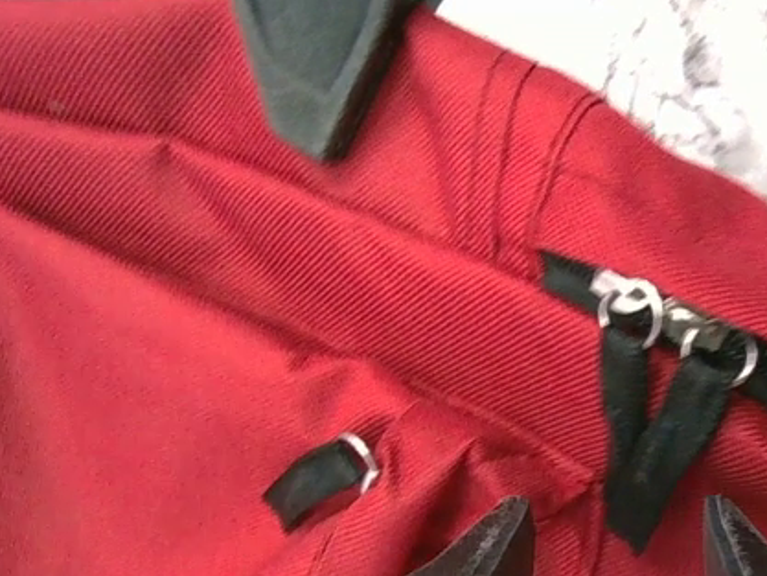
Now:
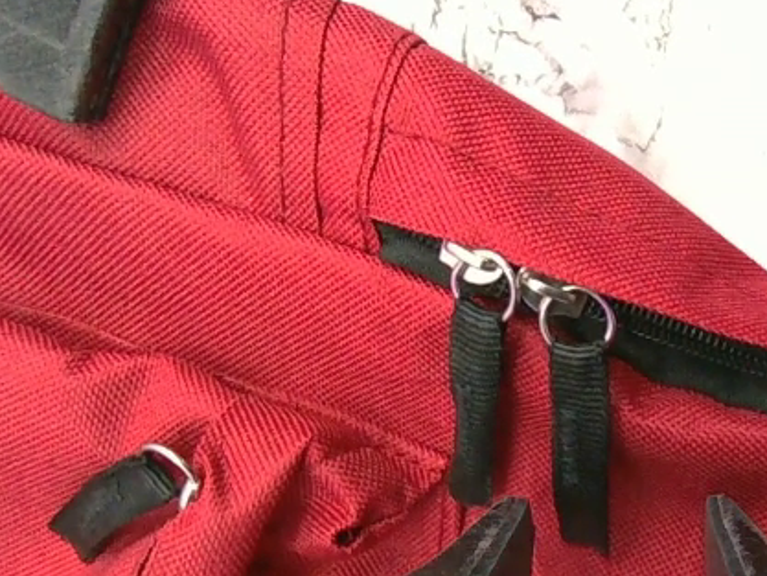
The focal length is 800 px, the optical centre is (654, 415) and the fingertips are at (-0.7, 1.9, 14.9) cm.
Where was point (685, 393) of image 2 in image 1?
out of view
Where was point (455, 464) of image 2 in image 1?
[602, 479]
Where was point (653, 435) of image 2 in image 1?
out of view
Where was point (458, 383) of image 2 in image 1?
[609, 405]
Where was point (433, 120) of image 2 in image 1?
[599, 165]
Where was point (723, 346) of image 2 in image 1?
out of view
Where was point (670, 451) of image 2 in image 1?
out of view
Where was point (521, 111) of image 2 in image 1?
[678, 164]
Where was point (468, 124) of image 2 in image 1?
[631, 171]
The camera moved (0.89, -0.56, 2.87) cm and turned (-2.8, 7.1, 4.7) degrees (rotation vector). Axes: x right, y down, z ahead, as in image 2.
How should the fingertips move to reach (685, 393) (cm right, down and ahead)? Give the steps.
Same point in image 1: out of view, so can't triangulate
Depth by eye ≈ 14.8 cm
Right of the camera = (x − centre x) × depth ÷ focal length = (685 − 654) × 14.8 ÷ 800 = 0.6 cm
Down from the camera = (y − centre y) × depth ÷ focal length = (393 − 415) × 14.8 ÷ 800 = -0.4 cm
From the fingertips = (right, down, depth) − fingertips = (0.6, -0.4, 14.8) − (-0.7, 1.9, 14.9) = (1.3, -2.3, -0.1) cm
Between the fingers? no
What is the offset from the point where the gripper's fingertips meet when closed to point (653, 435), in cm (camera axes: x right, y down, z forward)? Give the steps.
Same point in image 1: out of view, so can't triangulate
Depth by eye ≈ 14.7 cm
Right of the camera = (x − centre x) × depth ÷ focal length = (653 − 654) × 14.7 ÷ 800 = 0.0 cm
Down from the camera = (y − centre y) × depth ÷ focal length = (435 − 415) × 14.7 ÷ 800 = 0.4 cm
From the fingertips = (right, down, depth) − fingertips = (0.0, 0.4, 14.7) − (-0.7, 1.9, 14.9) = (0.7, -1.5, -0.2) cm
Between the fingers? maybe
